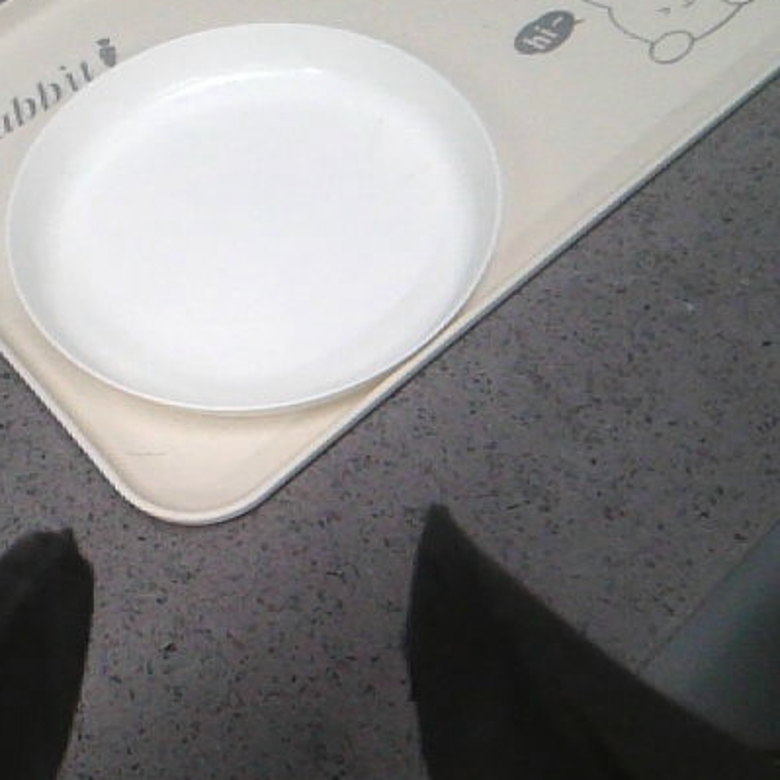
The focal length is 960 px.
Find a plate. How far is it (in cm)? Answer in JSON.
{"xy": [251, 219], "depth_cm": 37.2}
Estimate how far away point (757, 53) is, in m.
0.39
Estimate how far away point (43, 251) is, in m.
0.37
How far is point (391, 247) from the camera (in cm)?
35.7
